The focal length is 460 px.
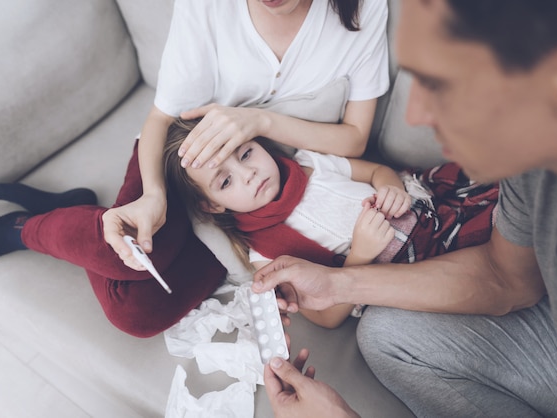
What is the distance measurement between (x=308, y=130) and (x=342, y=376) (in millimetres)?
604

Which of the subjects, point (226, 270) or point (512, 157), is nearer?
point (512, 157)

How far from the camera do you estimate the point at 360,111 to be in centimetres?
122

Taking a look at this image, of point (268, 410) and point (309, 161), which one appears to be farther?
point (309, 161)

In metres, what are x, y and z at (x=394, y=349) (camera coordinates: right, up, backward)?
(0.24, -0.29, -0.94)

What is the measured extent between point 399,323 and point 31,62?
1213 millimetres

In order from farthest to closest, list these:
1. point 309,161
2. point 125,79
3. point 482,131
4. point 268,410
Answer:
point 125,79
point 309,161
point 268,410
point 482,131

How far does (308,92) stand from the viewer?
1205mm

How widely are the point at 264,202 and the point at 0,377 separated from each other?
3.42ft

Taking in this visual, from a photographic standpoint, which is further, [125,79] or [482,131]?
[125,79]

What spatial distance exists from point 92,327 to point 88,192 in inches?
16.5

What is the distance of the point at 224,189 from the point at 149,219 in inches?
7.4

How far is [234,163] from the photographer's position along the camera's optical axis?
43.5 inches

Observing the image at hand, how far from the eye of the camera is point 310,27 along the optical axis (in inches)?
44.2

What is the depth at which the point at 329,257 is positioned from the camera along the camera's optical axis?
1.13 m

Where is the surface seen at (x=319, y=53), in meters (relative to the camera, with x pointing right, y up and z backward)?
(0.10, 0.39, -1.16)

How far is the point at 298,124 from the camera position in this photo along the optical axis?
46.3 inches

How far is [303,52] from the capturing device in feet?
3.78

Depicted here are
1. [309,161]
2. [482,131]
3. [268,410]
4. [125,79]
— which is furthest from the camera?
[125,79]

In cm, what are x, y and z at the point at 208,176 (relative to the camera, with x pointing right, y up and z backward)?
(-16, 8, -108)

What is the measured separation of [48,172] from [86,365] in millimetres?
650

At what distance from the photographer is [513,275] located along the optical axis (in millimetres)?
900

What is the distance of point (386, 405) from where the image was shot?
3.31 feet
